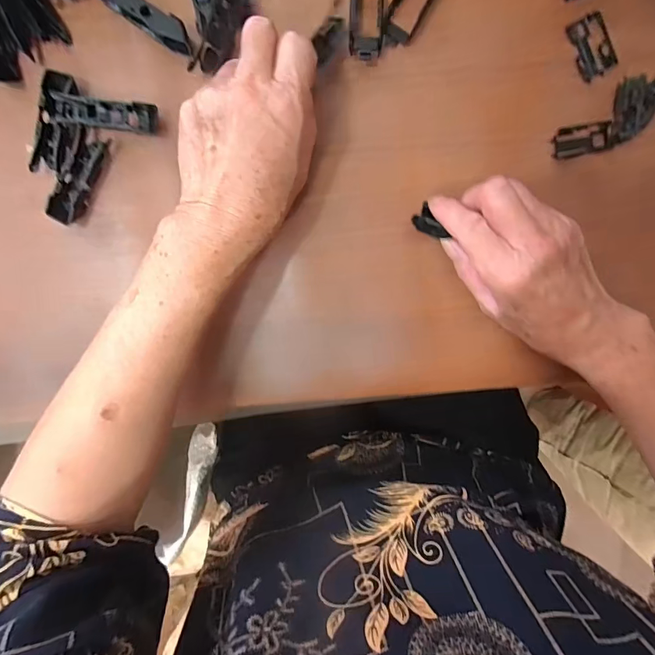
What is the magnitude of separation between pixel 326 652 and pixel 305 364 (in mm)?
179

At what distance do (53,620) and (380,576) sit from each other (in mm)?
180

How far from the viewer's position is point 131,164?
0.979 feet

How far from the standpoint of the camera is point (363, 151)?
0.29m

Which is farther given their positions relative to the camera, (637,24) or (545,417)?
(545,417)

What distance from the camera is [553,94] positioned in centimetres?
27.9

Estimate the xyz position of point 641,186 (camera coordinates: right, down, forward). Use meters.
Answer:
(0.236, -0.107, 0.295)

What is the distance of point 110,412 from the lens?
0.23 meters

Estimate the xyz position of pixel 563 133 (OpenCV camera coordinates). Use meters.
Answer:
(0.168, -0.138, 0.282)

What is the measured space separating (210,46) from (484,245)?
229 millimetres

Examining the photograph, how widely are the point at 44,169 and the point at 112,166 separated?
44 mm

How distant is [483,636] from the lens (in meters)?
0.22

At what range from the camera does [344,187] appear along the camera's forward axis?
0.973ft

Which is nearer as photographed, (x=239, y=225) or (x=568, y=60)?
(x=239, y=225)

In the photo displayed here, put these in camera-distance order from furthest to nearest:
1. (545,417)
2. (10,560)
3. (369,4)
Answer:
(545,417)
(369,4)
(10,560)

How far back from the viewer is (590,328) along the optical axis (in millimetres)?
250

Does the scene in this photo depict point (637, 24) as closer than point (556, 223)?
No

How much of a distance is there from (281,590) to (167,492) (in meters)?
0.35

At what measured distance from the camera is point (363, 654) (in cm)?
21.2

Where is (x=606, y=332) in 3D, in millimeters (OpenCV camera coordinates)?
(180, 3, 253)

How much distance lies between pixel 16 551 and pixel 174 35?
1.033 feet

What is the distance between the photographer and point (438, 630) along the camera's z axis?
0.22m

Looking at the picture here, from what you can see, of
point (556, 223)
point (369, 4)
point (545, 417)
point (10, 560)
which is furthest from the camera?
point (545, 417)
